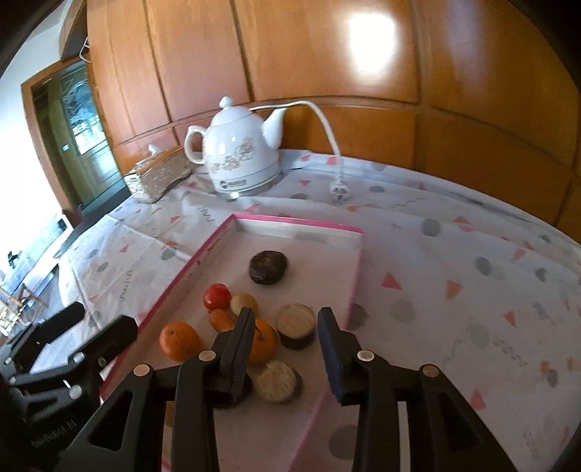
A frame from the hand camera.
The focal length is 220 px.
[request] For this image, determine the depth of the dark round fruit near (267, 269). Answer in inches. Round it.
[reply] ~9 in
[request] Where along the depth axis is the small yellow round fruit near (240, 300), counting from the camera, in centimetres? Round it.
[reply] ~22 cm
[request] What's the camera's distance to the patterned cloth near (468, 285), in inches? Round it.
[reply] ~8 in
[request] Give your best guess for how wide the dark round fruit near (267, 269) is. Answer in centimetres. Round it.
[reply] ~4 cm
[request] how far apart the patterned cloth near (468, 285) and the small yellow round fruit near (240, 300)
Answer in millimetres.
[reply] ~271 mm
